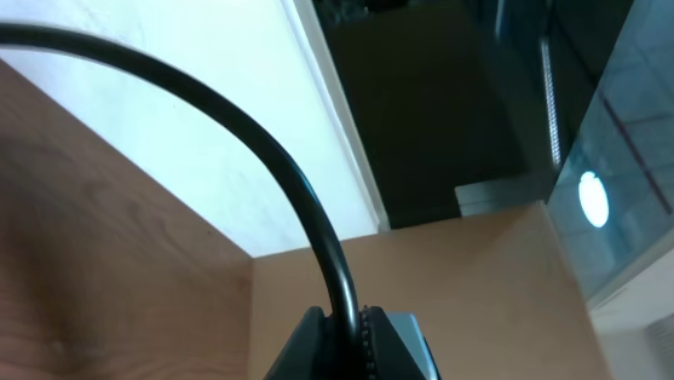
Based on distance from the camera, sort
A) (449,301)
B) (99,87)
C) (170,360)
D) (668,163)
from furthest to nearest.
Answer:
(668,163) → (449,301) → (170,360) → (99,87)

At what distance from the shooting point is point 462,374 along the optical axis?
812mm

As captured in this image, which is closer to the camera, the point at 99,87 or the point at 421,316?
the point at 99,87

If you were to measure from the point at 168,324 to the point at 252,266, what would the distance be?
39.0 cm

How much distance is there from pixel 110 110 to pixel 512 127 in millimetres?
945

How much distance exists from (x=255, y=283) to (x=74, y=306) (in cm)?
56.5

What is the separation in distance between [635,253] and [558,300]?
3.480ft

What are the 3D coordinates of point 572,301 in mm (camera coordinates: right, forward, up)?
(497, 811, -236)

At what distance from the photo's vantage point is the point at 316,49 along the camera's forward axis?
1.700 ft

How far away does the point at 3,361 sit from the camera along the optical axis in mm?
421

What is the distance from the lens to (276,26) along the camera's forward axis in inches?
18.87

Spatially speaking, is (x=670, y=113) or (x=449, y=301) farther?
(x=670, y=113)

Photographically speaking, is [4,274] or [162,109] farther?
[162,109]

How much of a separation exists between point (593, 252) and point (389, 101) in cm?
144.8

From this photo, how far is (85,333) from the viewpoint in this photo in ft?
1.72

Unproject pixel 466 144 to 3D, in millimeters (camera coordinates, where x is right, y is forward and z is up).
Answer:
(346, 1044, 121)

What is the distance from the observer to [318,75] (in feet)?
1.82

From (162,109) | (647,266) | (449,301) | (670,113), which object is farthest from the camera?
(647,266)

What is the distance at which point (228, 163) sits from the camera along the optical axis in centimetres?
71.2

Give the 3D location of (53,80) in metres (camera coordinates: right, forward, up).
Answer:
(-0.373, 0.521, 0.144)

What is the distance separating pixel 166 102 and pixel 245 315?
1.976 ft

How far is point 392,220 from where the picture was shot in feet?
3.41

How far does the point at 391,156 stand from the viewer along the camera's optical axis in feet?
3.50
